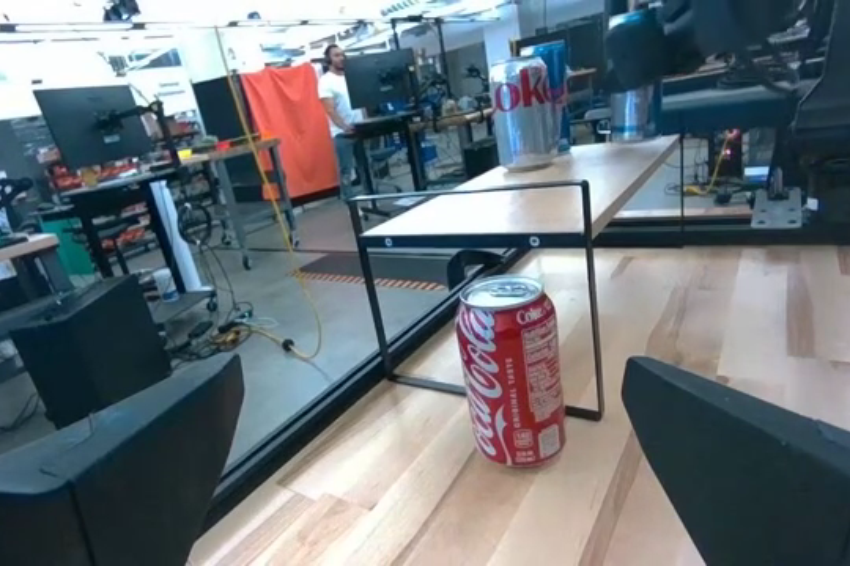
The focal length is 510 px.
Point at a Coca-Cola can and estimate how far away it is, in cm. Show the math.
Pixel: (507, 332)
Opposite edges: (501, 277), (520, 465)
Apparent span = √((520 - 501)² + (465 - 277)²) = 189 px
Actual span ≈ 12.6 cm
Distance = focal length × actual span / apparent span = 510 × 12.6 / 189 = 34.0 cm
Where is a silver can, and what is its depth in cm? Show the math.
Pixel: (526, 118)
Opposite edges: (494, 116), (554, 110)
Apparent span = √((554 - 494)² + (116 - 110)²) = 60 px
Actual span ≈ 6.6 cm
Distance = focal length × actual span / apparent span = 510 × 6.6 / 60 = 56.1 cm
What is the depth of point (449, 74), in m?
4.509
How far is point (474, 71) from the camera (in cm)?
444.2
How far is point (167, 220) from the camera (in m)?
3.559
